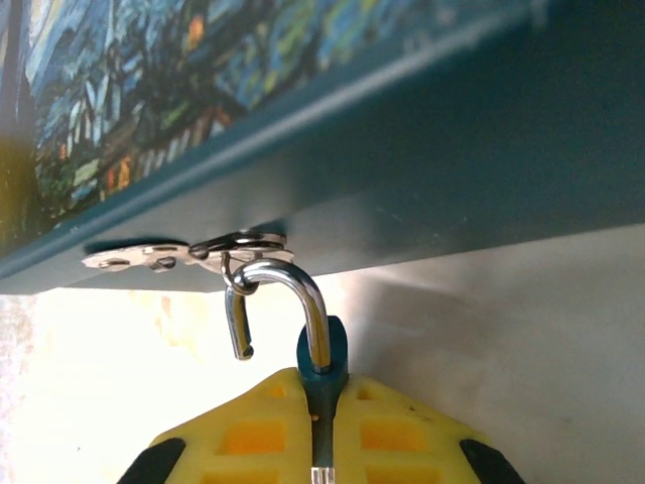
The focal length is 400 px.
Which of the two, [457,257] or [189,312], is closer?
[457,257]

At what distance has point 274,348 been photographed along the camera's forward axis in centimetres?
13.2

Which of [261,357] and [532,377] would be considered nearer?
[532,377]

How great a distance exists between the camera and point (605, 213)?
6.9 cm

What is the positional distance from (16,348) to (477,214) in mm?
404

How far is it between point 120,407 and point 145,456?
16.5 cm

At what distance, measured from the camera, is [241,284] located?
3.08 inches

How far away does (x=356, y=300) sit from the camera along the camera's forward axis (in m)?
0.113

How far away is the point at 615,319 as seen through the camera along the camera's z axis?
7.4 centimetres

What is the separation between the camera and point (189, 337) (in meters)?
0.165

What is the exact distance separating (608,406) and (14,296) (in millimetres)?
443

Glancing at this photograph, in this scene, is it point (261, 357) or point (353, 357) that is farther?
point (261, 357)

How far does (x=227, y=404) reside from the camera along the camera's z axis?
75mm

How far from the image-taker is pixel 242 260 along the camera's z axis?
8.0 cm

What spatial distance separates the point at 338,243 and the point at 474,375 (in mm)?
44

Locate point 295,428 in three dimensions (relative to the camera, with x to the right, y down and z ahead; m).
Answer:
(-0.005, 0.031, 0.068)

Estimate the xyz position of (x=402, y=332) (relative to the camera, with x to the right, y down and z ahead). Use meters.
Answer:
(0.021, 0.022, 0.102)
